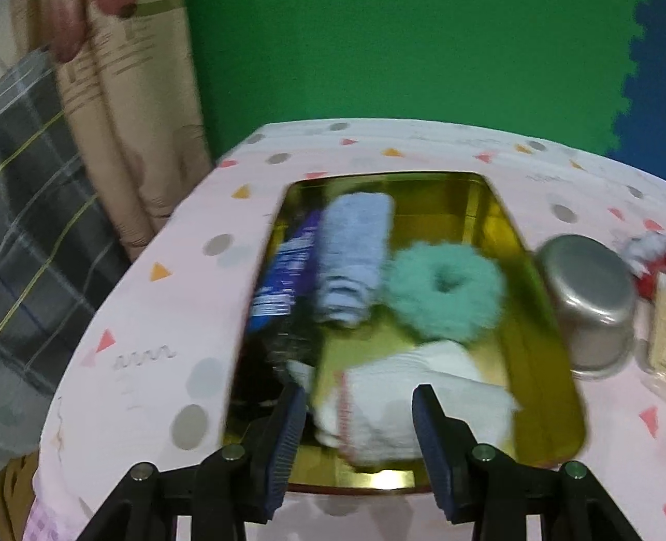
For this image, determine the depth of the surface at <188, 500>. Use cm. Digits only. 6.0
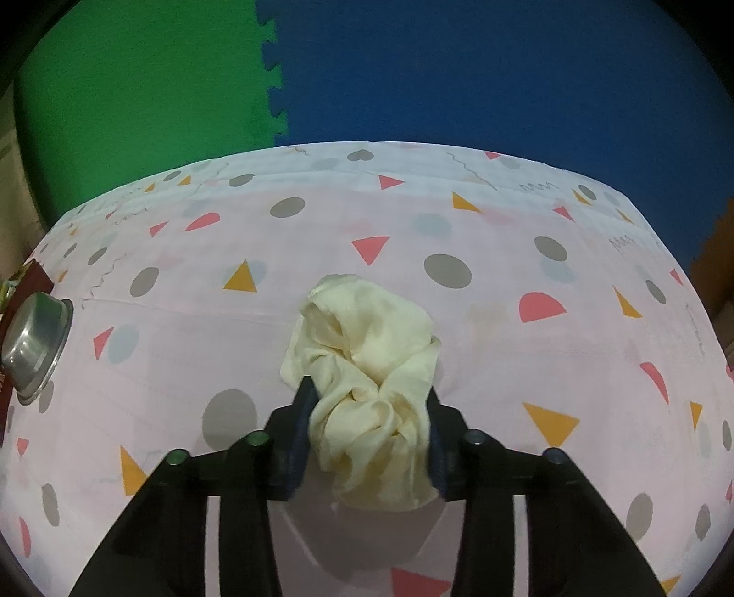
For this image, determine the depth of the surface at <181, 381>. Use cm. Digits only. 12.9
